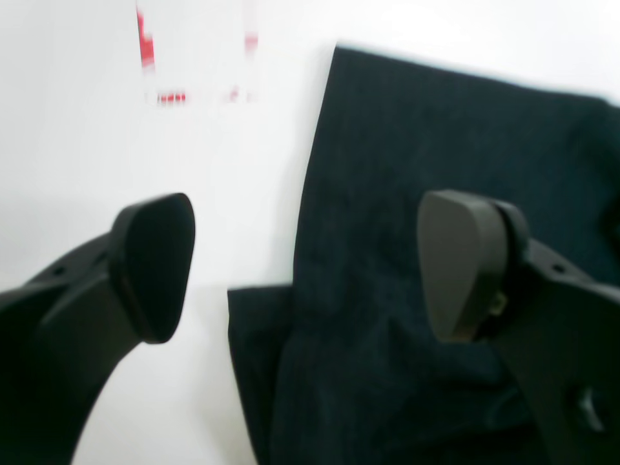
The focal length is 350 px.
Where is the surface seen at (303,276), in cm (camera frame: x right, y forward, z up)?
(-0.4, 23.5, -3.0)

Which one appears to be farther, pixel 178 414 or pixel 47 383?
pixel 178 414

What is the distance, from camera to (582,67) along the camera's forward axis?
0.23 m

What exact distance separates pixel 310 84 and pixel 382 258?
131 millimetres

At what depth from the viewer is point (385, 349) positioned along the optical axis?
212 millimetres

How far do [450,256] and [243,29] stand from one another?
0.798 feet

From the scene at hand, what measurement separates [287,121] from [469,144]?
0.13 m

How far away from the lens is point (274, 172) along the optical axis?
0.25 metres

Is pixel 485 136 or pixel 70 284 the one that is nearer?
pixel 70 284

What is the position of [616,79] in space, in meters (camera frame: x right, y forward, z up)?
(0.205, 0.229, 0.103)

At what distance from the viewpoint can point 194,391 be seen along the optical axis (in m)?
0.25

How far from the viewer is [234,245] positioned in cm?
24.8

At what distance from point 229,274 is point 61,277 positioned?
176mm

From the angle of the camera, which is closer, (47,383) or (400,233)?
(47,383)

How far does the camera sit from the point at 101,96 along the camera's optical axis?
0.860 feet

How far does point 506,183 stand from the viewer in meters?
0.23

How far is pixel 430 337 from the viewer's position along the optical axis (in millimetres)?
213

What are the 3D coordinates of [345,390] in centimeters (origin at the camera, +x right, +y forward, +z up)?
(2.1, 20.5, -9.3)

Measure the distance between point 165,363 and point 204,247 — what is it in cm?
8.8

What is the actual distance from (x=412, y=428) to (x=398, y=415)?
1.1cm

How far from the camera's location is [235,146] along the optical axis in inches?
9.87
